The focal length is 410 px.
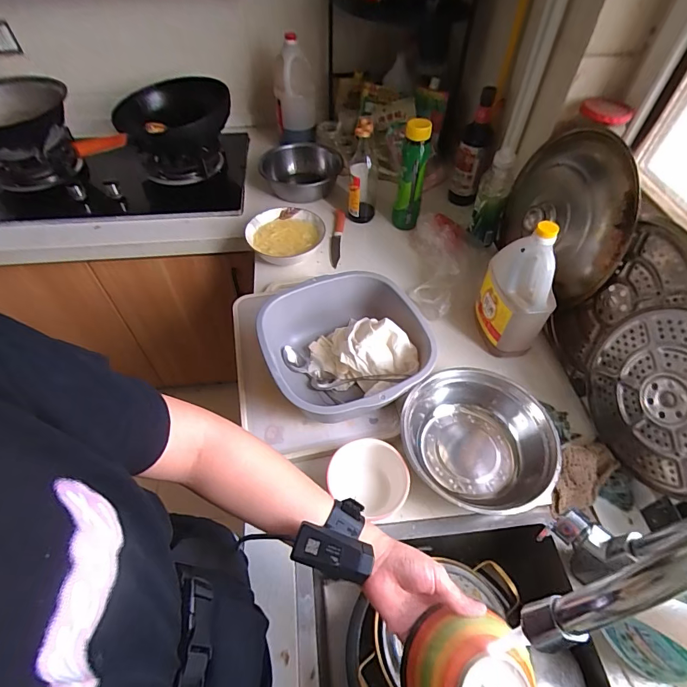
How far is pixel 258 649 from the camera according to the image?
1.308ft

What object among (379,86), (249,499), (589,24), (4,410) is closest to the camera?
(4,410)

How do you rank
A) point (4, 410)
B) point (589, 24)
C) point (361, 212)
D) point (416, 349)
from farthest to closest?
point (361, 212) → point (589, 24) → point (416, 349) → point (4, 410)

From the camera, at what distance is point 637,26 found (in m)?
0.70

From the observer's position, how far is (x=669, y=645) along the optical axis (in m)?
0.43

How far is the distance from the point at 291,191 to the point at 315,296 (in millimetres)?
398

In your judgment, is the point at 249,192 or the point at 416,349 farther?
the point at 249,192

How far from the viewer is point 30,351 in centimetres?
25.4

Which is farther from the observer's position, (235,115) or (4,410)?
(235,115)

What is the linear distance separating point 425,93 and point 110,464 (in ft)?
3.75

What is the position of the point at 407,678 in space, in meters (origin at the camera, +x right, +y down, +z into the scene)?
(0.059, 0.309, 0.376)

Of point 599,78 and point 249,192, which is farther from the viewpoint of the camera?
point 249,192

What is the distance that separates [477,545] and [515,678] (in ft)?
0.88

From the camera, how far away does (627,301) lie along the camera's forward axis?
2.092 ft

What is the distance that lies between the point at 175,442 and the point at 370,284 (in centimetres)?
46.8

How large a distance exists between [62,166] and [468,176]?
100.9cm

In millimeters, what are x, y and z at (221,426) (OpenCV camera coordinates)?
(-114, 78, 382)

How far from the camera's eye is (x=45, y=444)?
0.24 metres

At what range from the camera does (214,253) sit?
3.204 feet

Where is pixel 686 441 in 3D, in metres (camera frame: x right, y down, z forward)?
(0.451, 0.129, 0.535)

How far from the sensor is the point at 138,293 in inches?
42.42

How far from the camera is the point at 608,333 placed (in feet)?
2.15

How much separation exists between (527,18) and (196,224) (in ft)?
3.01
